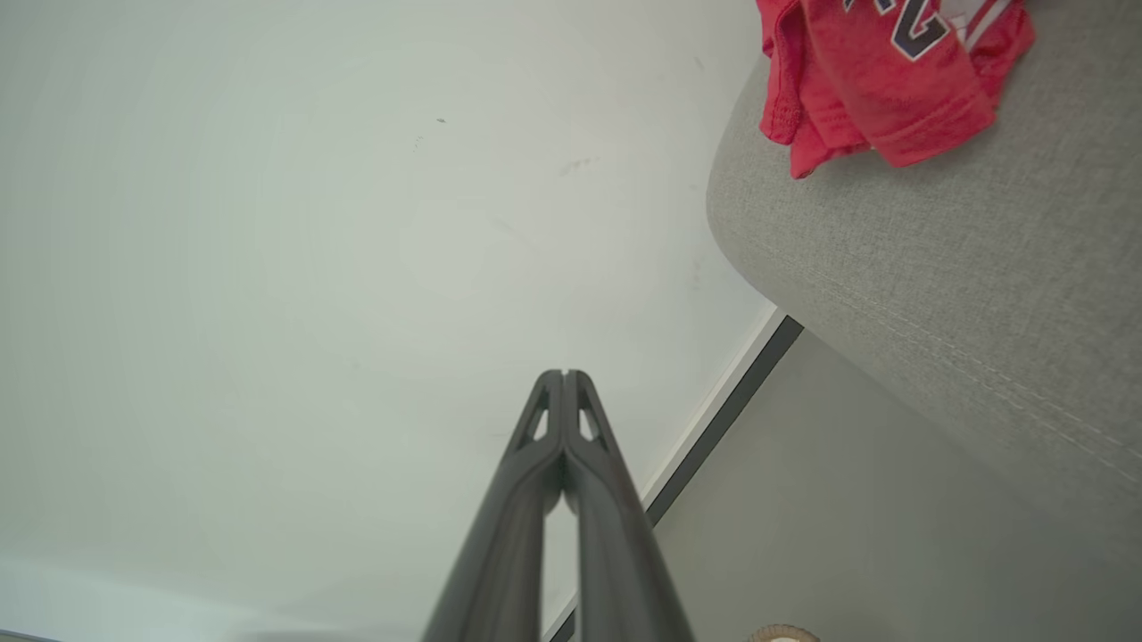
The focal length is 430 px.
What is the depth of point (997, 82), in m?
0.154
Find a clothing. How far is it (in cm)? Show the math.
Pixel: (880, 76)
Endpoints: (767, 89), (1003, 89)
Size in the image = 1003 - 767 = 236 px
Actual size ~ 9.8 cm
Depth = focal length * actual size / size in the image = 430 * 9.8 / 236 = 17.9 cm
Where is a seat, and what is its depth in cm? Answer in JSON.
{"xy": [964, 267], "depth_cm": 17.1}
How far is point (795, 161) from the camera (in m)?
0.232
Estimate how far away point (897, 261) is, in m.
0.204
